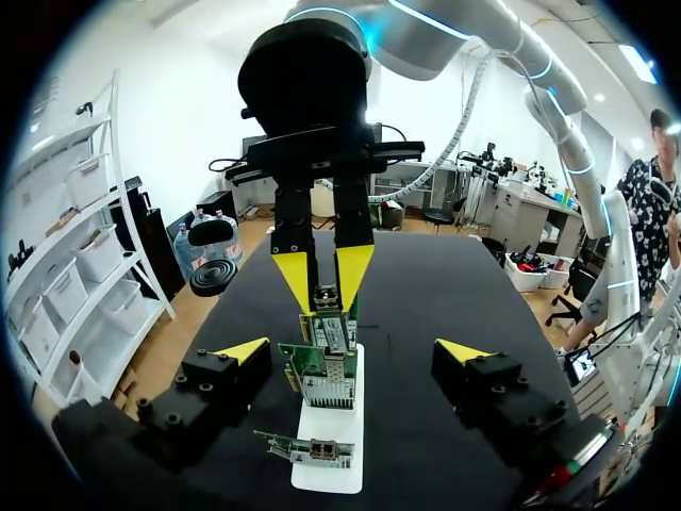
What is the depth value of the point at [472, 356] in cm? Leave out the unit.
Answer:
8.0
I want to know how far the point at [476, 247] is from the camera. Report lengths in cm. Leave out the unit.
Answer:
60.7
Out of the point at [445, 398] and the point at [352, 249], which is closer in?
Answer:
point at [352, 249]
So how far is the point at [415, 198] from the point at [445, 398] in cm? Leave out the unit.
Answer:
279.9
